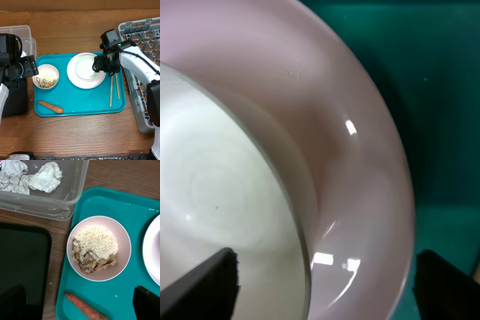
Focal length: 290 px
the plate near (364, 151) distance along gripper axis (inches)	1.2
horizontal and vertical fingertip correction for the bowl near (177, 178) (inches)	left by 2.7 / up by 0.3
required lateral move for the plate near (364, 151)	right
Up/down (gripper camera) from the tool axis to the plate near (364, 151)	up
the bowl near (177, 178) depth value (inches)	5.3
